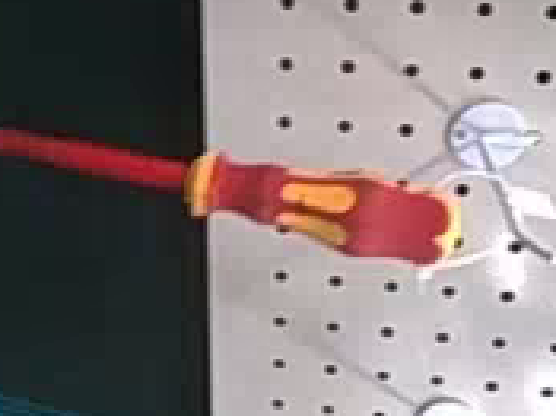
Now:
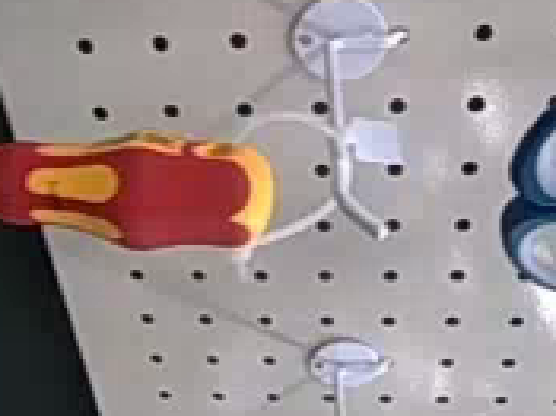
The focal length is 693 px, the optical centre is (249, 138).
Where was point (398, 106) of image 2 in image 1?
hidden
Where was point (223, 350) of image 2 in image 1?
[341, 400]
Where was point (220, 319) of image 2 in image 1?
[344, 369]
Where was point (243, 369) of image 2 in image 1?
out of view
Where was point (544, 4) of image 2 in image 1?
out of view
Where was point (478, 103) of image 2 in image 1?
out of view
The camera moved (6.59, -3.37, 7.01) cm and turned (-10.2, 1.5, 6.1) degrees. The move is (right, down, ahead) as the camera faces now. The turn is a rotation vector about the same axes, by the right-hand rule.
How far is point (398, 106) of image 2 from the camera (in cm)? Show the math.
Match in image 1: hidden, so can't triangulate
Estimated depth ≈ 26.1 cm
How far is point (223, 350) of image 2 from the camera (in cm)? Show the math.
Match in image 1: (341, 400)
Lens distortion: small
Without the rotation = (341, 400) rotated by (10.2, -1.5, -6.1) degrees = (338, 257)
Parallax in x = 338 - 223 = 115 px
Pixels from centre = 338 - 249 = 89 px
Depth = (focal length · move right - pixels from centre · move ahead) / parallax = (693 · 6.59 - 89 · 7.01) / 115 = (4566.87 - 623.89) / 115 = 3942.98 / 115 = 34.3 cm
